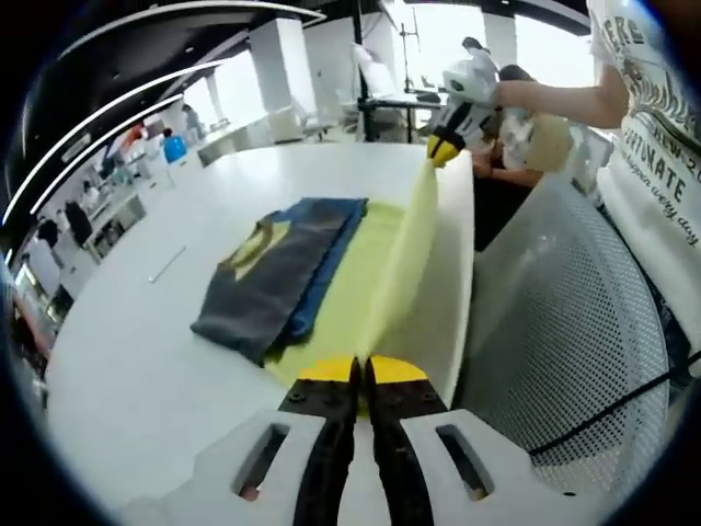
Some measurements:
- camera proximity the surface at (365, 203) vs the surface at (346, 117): surface at (365, 203)
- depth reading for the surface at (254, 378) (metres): 0.221
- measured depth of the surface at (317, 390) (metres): 0.078
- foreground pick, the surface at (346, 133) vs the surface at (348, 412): surface at (348, 412)
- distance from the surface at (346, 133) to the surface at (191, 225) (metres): 2.500
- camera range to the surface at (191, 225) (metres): 0.499
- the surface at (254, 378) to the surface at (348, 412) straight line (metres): 0.210
